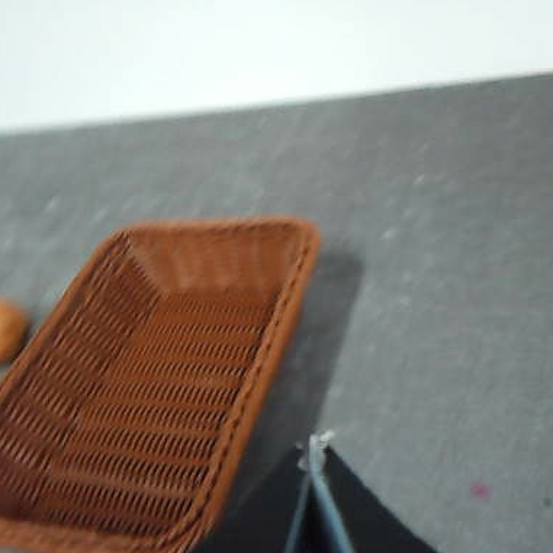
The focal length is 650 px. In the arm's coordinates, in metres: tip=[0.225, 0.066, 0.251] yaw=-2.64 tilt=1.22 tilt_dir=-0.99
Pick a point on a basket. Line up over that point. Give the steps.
Basket: at (134, 394)
Going straight down, the gripper lands: below the picture
Offset right in the picture ≈ -0.183 m
Offset up in the picture ≈ 0.252 m
Picture right, in the arm's axes = (cos(yaw), sin(yaw)) = (cos(-2.64), sin(-2.64)) = (-0.877, -0.481)
Picture up, in the arm's axes = (-sin(yaw), cos(yaw)) = (0.481, -0.877)
Move = offset right · picture right + offset up · picture up = -0.183 · (-0.877, -0.481) + 0.252 · (0.481, -0.877) = (0.282, -0.133) m
Target = tip + move = (0.225, 0.066) + (0.282, -0.133) = (0.507, -0.067) m
Length of the move = √(0.282² + (-0.133)²) = 0.312 m
Lined up before the move (within 0.02 m)? 0.312 ≥ 0.02, so no
